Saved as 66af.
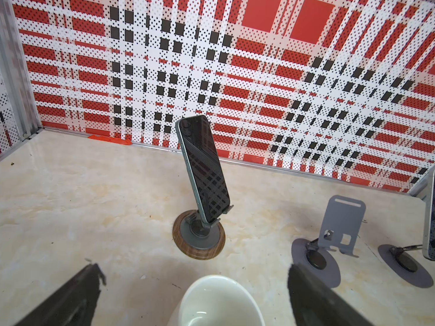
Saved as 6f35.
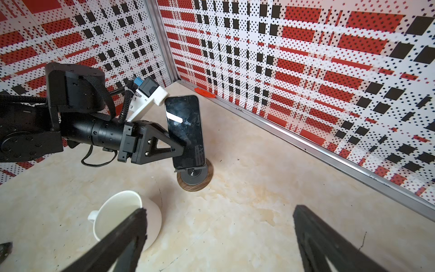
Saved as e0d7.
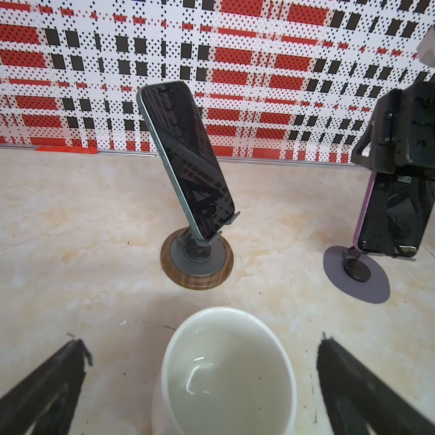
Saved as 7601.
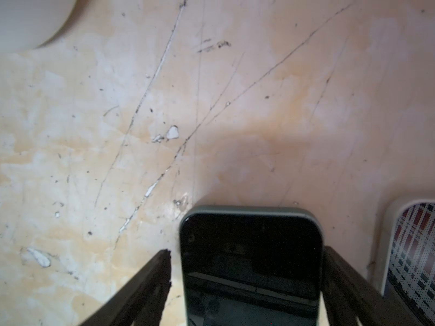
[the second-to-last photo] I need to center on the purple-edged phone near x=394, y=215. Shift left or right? right
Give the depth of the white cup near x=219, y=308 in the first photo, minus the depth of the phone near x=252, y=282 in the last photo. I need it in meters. 0.124 m
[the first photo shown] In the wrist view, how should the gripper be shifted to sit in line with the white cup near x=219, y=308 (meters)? 0.030 m to the right and 0.146 m down
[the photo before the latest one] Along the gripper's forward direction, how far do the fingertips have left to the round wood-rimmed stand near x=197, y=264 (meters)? 0.177 m
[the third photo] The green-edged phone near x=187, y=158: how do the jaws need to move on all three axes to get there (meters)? 0.012 m to the left, 0.026 m up and 0.176 m forward
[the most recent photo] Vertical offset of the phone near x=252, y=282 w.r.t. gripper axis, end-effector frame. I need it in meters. 0.007 m down
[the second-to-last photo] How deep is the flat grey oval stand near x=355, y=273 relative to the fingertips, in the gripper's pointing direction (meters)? 0.192 m
